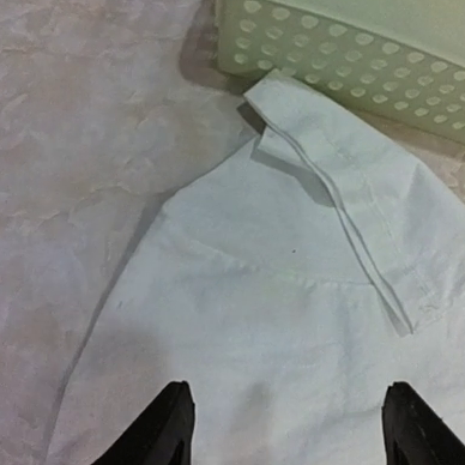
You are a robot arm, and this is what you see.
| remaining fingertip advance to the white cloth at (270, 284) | 4.5 inches |
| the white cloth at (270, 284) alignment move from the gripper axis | 0.4 inches left; 1.9 inches down |
